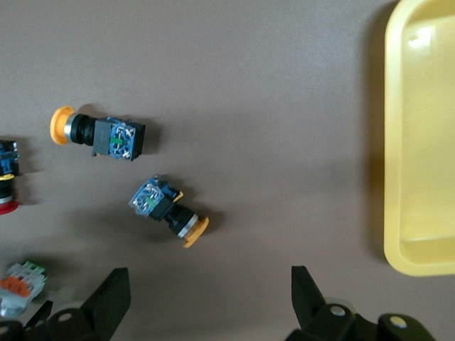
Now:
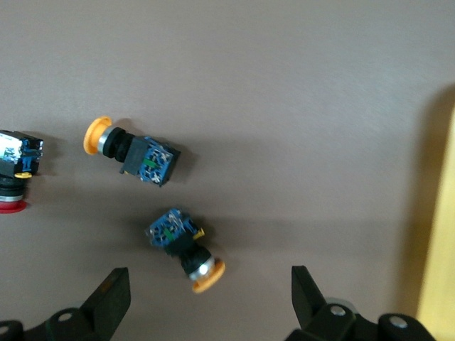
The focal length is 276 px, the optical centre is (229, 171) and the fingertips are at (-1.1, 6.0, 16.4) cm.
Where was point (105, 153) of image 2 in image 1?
[74, 140]
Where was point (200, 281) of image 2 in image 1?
[188, 237]
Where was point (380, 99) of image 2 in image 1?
[319, 35]
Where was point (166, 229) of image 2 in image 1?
[147, 198]
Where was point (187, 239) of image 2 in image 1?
[168, 203]
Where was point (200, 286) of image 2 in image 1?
[189, 241]
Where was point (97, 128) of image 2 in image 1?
[60, 119]
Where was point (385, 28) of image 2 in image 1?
out of view
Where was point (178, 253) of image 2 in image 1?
[163, 217]
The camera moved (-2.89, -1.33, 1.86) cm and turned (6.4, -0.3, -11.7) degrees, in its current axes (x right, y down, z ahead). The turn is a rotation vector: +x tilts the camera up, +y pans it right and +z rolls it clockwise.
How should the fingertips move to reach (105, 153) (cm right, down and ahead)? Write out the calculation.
Match in image 1: (74, 140)
Lens distortion: small
With the camera's turn undone = (74, 140) rotated by (-6.4, 0.3, 11.7) degrees = (84, 141)
Parallax in x = 84 − 105 = -21 px
Pixels from centre = 84 − 229 = -145 px
Depth = (focal length × move right − pixels from centre × move ahead) / parallax = (276 × (-2.89) − (-145) × 1.86) / (-21) = (-797.64 − (-269.7)) / (-21) = -527.94 / (-21) = 25.1 cm
Right of the camera = (x − centre x) × depth / focal length = (105 − 229) × 25.1 / 276 = -11.3 cm
Down from the camera = (y − centre y) × depth / focal length = (153 − 171) × 25.1 / 276 = -1.6 cm
Offset = (right, down, depth) − fingertips = (-11.3, -1.6, 25.1) − (-1.1, 6.0, 16.4) = (-10.2, -7.6, 8.7) cm
Would closing now pinch that exact spot? no
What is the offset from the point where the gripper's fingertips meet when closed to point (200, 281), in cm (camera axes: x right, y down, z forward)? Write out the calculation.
Match in image 1: (188, 237)
Lens distortion: small
With the camera's turn undone = (188, 237) rotated by (-6.4, 0.3, 11.7) degrees = (172, 260)
Parallax in x = 172 − 200 = -28 px
Pixels from centre = 172 − 229 = -57 px
Depth = (focal length × move right − pixels from centre × move ahead) / parallax = (276 × (-2.89) − (-57) × 1.86) / (-28) = (-797.64 − (-106.02)) / (-28) = -691.62 / (-28) = 24.7 cm
Right of the camera = (x − centre x) × depth / focal length = (200 − 229) × 24.7 / 276 = -2.6 cm
Down from the camera = (y − centre y) × depth / focal length = (281 − 171) × 24.7 / 276 = 9.8 cm
Offset = (right, down, depth) − fingertips = (-2.6, 9.8, 24.7) − (-1.1, 6.0, 16.4) = (-1.5, 3.8, 8.3) cm
Would closing now pinch that exact spot? no
